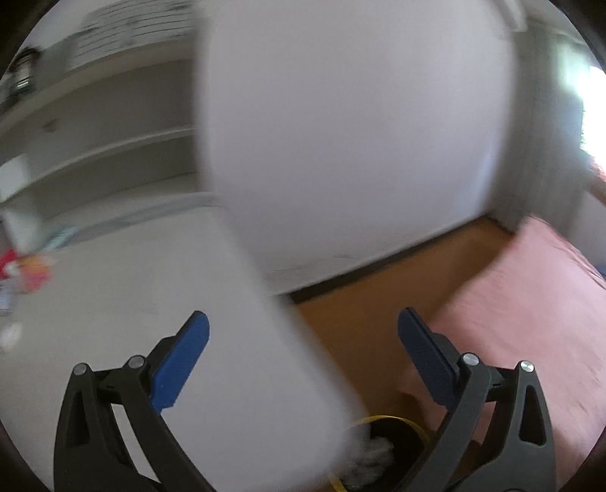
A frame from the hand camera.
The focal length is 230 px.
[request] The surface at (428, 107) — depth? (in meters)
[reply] 0.768 meters
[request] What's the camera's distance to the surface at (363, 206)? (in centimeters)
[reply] 91.7 centimeters
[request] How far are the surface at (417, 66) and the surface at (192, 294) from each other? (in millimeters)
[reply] 1046 millimeters
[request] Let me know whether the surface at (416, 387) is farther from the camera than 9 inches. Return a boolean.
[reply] true
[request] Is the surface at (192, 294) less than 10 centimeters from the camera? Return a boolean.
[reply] false
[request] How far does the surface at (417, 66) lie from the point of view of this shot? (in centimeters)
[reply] 61.9 centimeters
